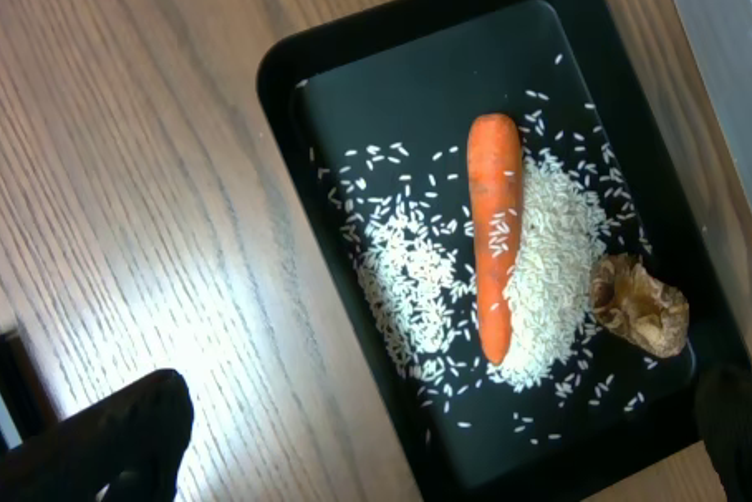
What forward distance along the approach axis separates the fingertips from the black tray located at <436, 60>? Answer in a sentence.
For the fingertips to be even with the black tray located at <436, 60>, the arm must advance 0.247 metres.
